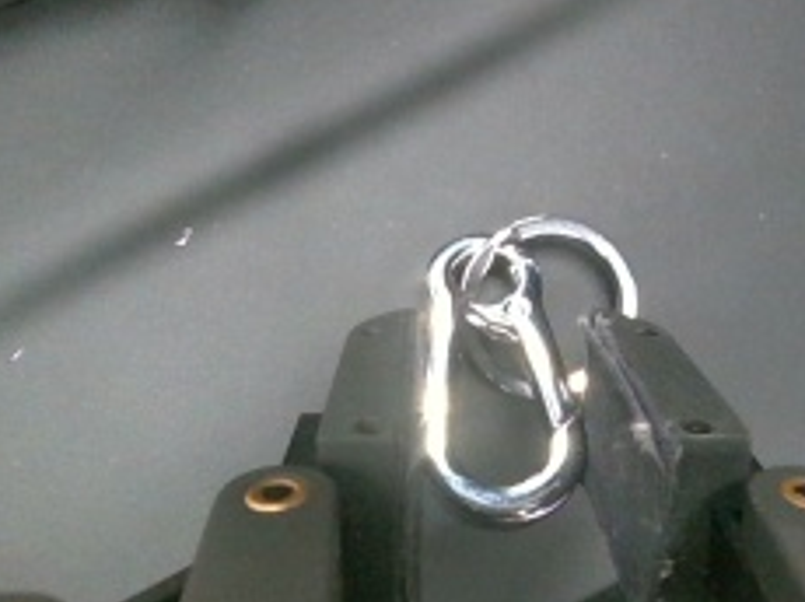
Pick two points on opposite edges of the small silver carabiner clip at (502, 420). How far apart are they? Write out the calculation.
True size ≈ 4.4 cm
Edge pixels: (502, 246), (502, 523)
Size in pixels = 523 - 246 = 277 px
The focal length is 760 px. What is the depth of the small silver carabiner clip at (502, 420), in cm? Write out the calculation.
Depth = focal length × true size / size in pixels = 760 × 4.4 / 277 = 12.1 cm
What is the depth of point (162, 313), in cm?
12.6
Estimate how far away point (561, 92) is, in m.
0.133
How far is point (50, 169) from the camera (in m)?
0.126
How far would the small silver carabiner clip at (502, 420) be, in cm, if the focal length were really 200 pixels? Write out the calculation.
Depth = focal length × true size / size in pixels = 200 × 4.4 / 277 = 3.2 cm
